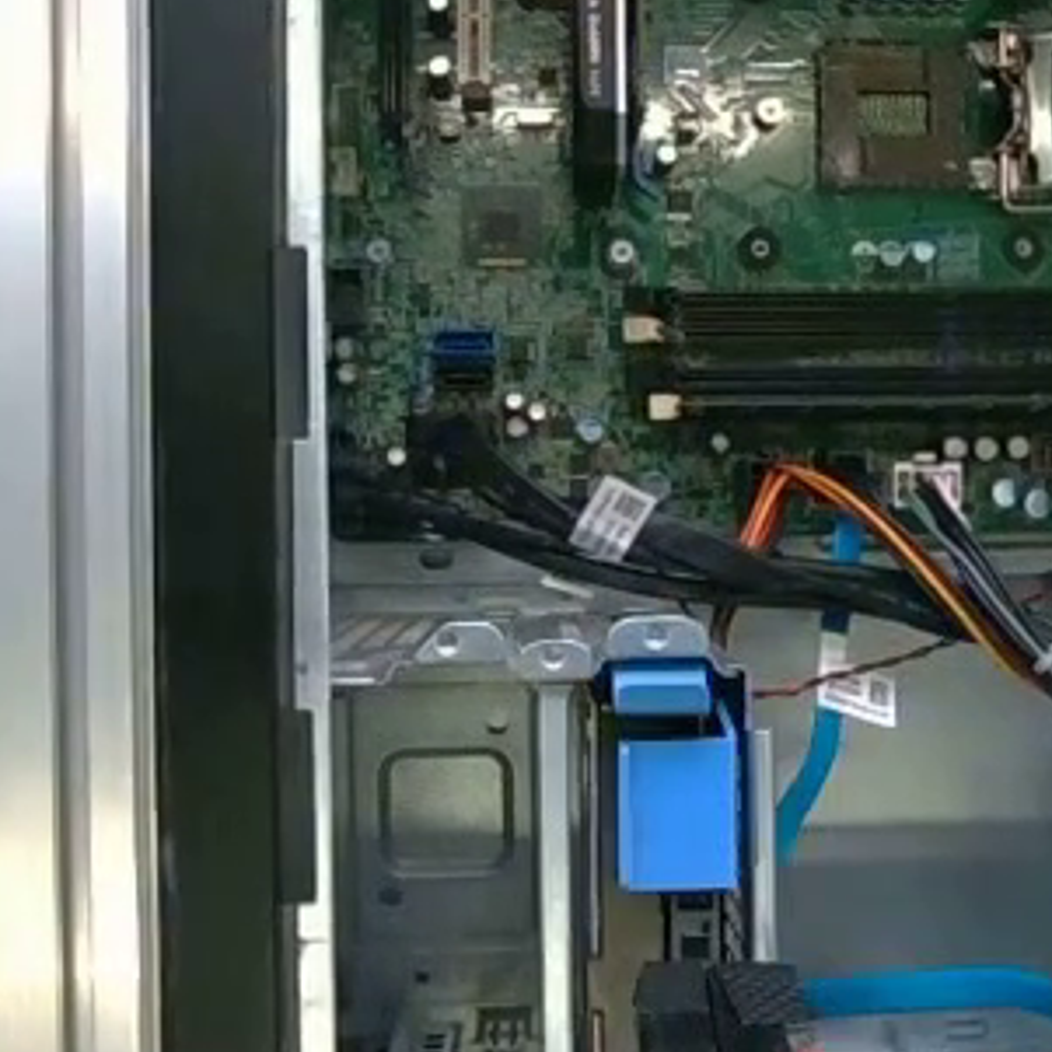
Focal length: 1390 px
Q: longest dimension the blue latch seen at (679, 735)
1. 3 centimetres
2. 4 centimetres
3. 2 centimetres
4. 1 centimetre
A: 2.
Q: Could you tell me the width of the blue latch seen at (679, 735)?
1. 6 centimetres
2. 4 centimetres
3. 10 centimetres
4. 2 centimetres
A: 4.
Q: How far back from the lens is the blue latch seen at (679, 735)?
1. 67 centimetres
2. 41 centimetres
3. 25 centimetres
A: 3.
